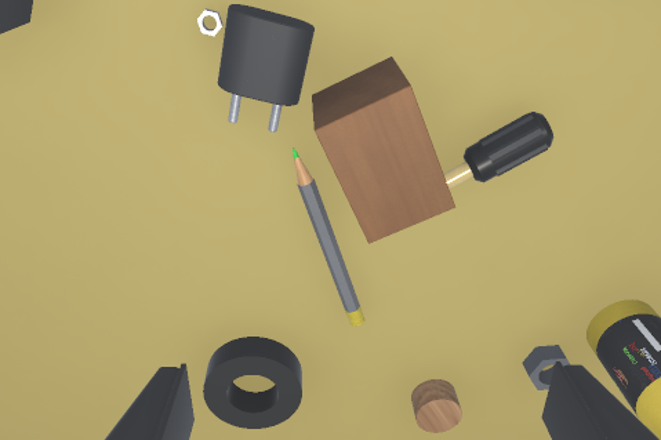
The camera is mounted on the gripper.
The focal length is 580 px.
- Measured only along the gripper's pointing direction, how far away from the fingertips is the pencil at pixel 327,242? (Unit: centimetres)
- 19.5 centimetres
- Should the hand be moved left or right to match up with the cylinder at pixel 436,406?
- Right
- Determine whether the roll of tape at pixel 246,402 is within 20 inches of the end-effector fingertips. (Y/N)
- Y
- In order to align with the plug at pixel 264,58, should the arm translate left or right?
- Left
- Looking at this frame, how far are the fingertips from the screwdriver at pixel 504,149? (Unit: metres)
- 0.199 metres
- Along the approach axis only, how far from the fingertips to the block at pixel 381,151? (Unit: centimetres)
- 14.6 centimetres
